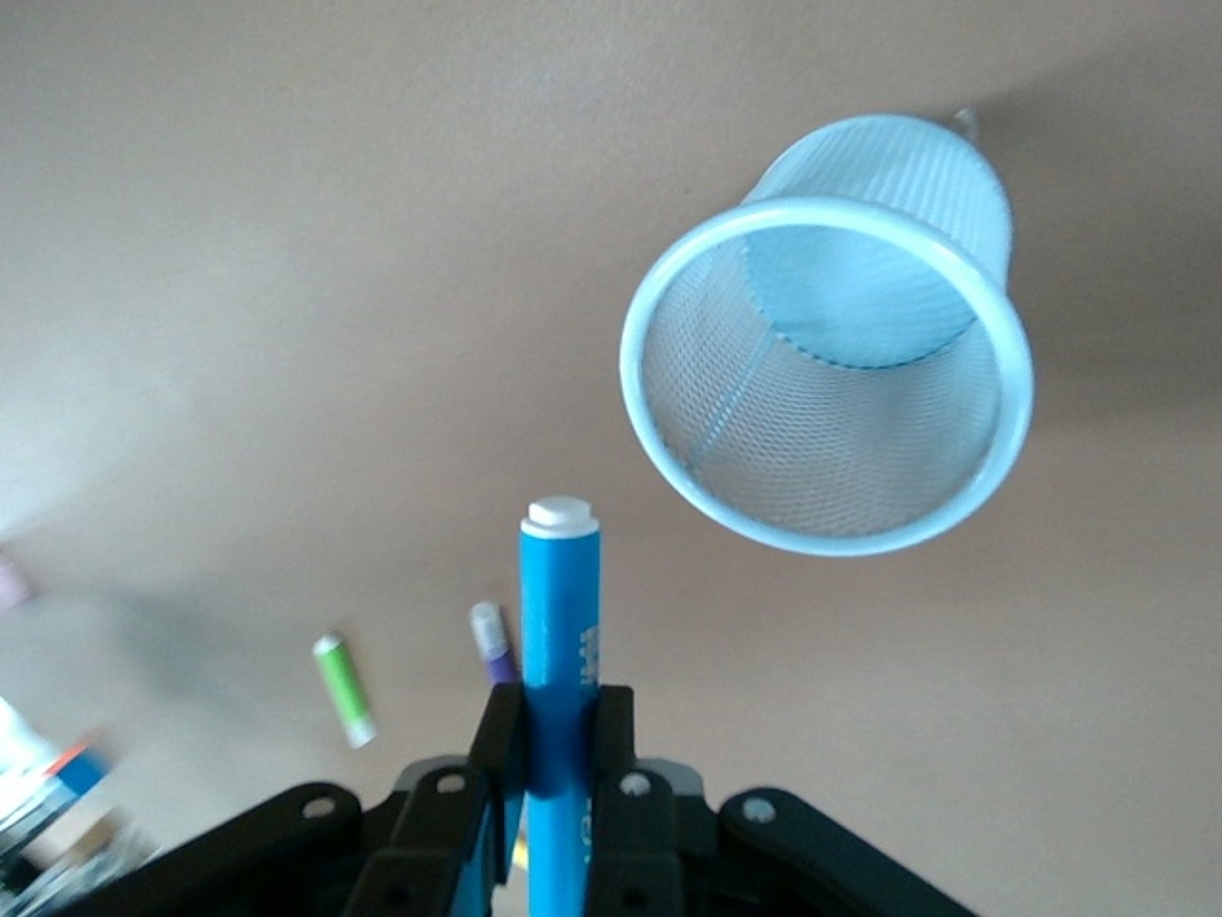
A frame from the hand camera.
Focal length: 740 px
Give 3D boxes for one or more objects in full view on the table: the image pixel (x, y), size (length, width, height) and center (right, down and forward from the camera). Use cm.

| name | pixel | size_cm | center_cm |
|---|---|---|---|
| blue mesh pencil cup | [833, 362] | [8.6, 8.6, 9.7] | [6.3, -4.0, 19.8] |

